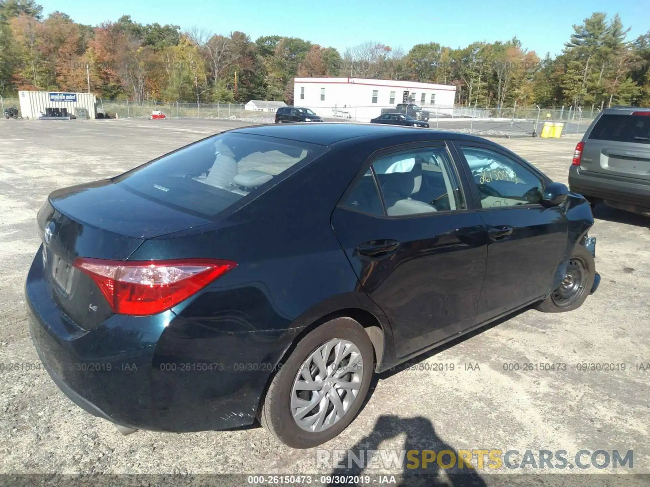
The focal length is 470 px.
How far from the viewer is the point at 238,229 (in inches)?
85.4

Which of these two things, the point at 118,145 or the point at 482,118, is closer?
the point at 118,145

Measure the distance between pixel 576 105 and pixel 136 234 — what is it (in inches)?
2904

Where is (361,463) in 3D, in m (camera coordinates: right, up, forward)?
(0.19, -1.17, 2.51)

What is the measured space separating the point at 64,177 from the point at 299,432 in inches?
386

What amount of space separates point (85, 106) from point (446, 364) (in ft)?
163

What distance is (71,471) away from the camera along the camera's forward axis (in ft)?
7.66

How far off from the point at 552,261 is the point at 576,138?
1301 inches

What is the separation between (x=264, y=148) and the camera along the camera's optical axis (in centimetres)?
294

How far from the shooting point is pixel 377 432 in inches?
108

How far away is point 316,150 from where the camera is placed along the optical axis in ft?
8.85

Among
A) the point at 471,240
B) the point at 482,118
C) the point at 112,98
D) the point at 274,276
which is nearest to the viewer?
the point at 274,276

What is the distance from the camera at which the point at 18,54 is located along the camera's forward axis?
64.6m

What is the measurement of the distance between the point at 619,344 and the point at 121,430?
3810mm

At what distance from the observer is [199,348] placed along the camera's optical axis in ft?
6.70

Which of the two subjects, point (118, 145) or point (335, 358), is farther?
point (118, 145)

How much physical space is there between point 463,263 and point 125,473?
2.27m

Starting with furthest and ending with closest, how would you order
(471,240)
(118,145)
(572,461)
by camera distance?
(118,145) > (471,240) > (572,461)

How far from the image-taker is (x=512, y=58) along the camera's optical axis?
77.5m

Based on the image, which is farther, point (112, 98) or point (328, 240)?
point (112, 98)

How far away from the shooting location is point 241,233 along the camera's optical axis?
216cm

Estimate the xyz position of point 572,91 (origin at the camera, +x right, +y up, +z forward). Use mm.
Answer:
(34579, 21248, 66000)

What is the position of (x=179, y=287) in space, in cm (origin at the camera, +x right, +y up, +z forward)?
(-61, -19, 200)
